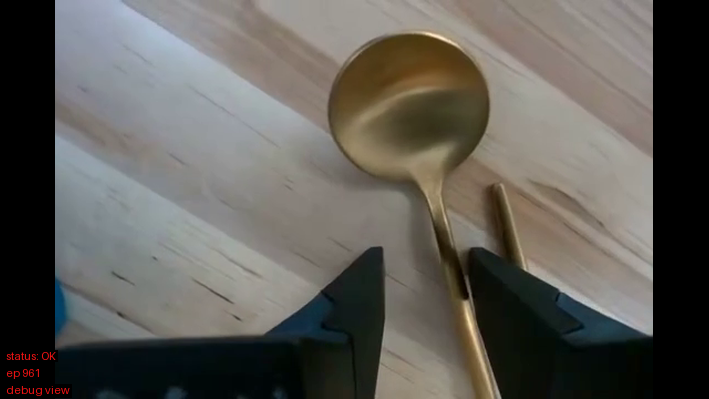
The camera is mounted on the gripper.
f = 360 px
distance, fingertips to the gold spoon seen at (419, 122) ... 0.045 metres
